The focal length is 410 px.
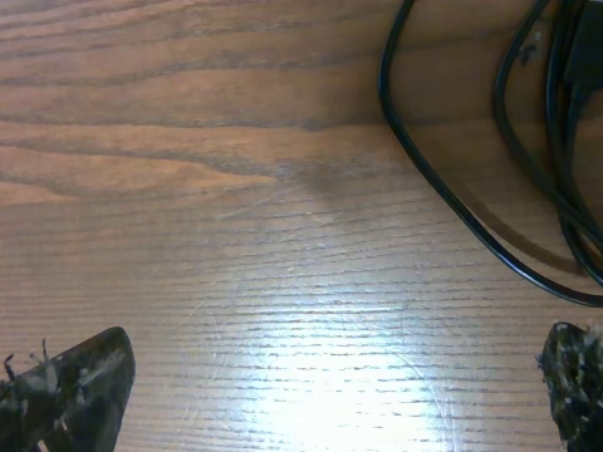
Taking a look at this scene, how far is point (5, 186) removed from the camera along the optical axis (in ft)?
0.70

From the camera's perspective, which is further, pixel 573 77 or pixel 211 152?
pixel 211 152

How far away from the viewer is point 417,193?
16.0 centimetres

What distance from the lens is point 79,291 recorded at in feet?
0.68

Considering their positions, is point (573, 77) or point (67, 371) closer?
point (67, 371)

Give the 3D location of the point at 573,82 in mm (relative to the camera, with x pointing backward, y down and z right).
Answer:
(-137, -51, 97)

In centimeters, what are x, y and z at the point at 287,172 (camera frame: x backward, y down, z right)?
(-17.3, -2.3, -0.6)

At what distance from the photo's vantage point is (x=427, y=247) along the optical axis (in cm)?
16.1

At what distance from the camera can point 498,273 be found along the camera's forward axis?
15.4cm

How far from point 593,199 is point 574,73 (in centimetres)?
4.6

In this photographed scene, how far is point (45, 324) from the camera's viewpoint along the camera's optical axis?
0.705ft

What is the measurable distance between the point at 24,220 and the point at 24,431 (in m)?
0.18

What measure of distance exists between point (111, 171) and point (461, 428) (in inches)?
7.56

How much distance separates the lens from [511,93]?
5.79 inches

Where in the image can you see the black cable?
[469,219]

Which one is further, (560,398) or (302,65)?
(302,65)

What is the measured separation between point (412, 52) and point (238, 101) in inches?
2.94

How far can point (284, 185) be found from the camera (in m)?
0.17
